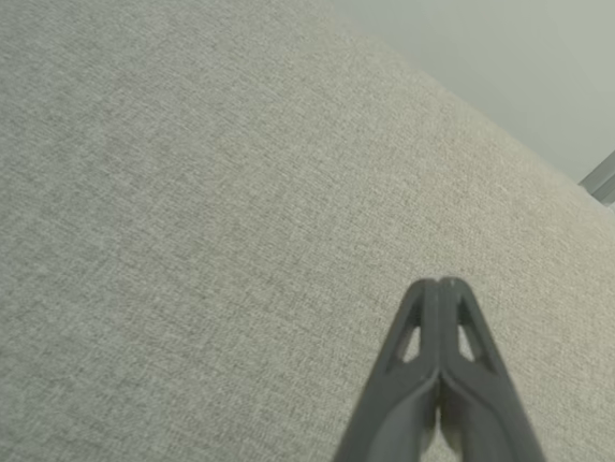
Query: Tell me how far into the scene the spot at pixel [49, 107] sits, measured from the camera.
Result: Roughly 20.1 centimeters.
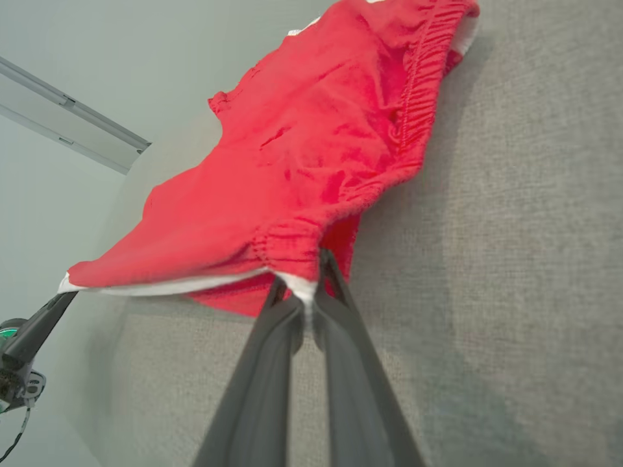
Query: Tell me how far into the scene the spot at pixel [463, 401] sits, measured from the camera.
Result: Roughly 11.4 centimeters.
